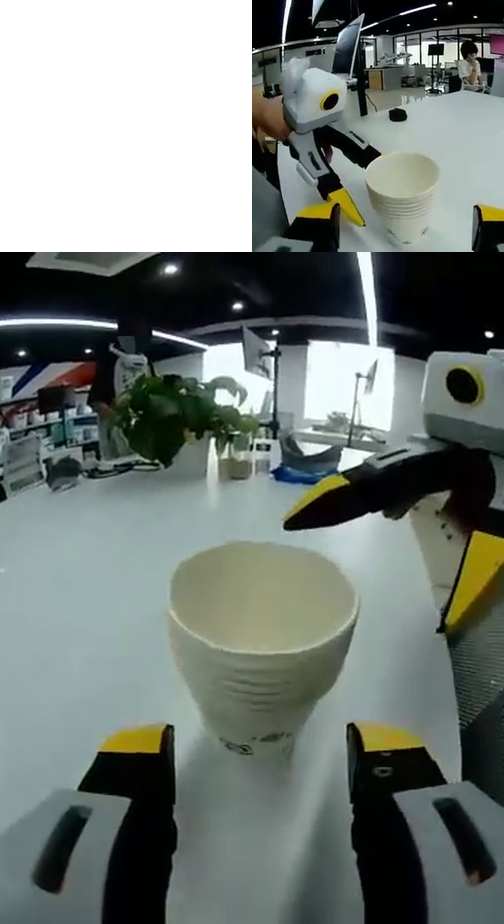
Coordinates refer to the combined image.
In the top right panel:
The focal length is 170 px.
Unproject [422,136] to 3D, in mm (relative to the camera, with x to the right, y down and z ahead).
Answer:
(129, 31, 483)

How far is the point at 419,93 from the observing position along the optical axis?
462.8 cm

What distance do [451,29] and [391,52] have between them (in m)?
2.25

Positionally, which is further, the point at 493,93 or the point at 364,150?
the point at 493,93

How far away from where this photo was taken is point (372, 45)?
5.43 metres

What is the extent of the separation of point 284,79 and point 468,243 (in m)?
0.31

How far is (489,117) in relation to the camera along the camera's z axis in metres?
0.58

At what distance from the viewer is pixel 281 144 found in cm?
51.1

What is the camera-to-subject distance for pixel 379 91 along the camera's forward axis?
205.36 inches

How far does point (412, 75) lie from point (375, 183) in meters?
5.44

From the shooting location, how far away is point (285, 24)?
362.2 cm

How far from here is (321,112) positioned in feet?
0.64

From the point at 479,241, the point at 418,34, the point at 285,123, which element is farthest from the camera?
the point at 418,34

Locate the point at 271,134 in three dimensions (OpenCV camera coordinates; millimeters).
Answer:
(-164, 14, 223)

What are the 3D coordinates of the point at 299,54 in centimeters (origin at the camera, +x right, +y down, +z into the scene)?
(-295.1, -256.1, 536.3)

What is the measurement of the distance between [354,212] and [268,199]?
0.695ft

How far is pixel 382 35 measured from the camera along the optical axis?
5.43 metres

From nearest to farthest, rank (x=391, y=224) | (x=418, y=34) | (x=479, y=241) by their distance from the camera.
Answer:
(x=479, y=241)
(x=391, y=224)
(x=418, y=34)

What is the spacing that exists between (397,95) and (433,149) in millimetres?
4256

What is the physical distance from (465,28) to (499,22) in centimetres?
119.4

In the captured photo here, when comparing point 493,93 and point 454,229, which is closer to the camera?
point 454,229

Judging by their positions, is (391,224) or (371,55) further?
(371,55)

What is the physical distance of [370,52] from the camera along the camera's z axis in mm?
5488
